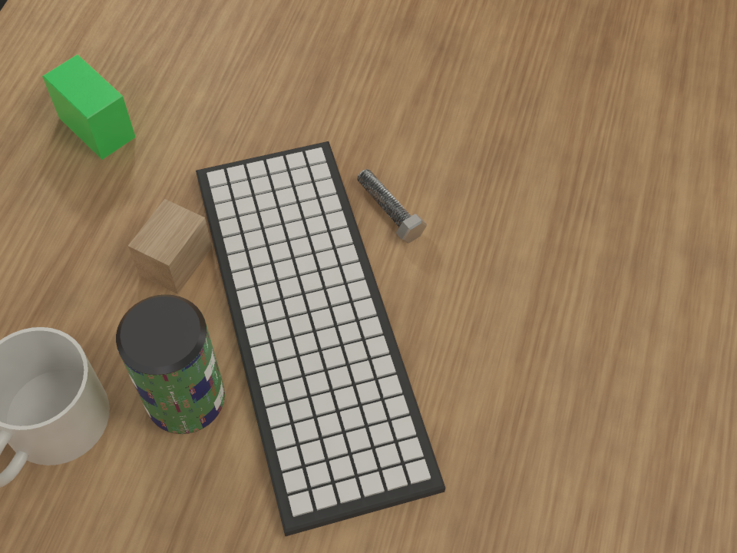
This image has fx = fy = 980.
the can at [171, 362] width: 0.065m
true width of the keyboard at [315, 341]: 0.128m
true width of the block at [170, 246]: 0.061m
